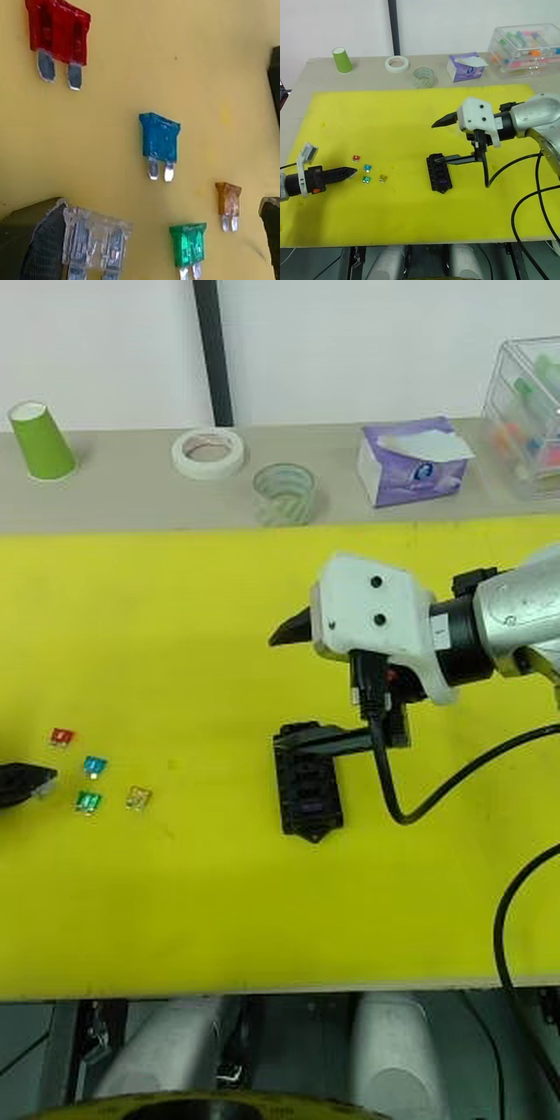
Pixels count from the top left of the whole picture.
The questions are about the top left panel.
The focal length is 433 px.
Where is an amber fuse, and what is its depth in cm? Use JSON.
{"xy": [227, 201], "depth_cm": 17.5}
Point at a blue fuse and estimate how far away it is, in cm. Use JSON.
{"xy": [159, 139], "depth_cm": 13.6}
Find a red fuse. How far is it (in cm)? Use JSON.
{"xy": [57, 29], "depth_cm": 10.2}
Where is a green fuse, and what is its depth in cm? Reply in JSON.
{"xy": [187, 242], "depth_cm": 14.0}
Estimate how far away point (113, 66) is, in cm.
12.6
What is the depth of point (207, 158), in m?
0.172
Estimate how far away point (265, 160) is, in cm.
23.7
